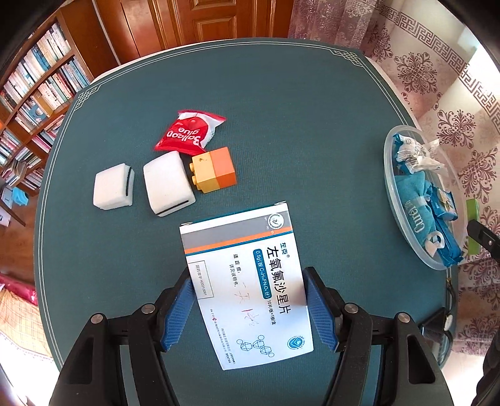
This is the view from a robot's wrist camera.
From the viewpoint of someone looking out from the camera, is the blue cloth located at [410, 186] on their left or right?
right
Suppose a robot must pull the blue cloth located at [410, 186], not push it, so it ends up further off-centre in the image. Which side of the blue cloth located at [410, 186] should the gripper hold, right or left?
right
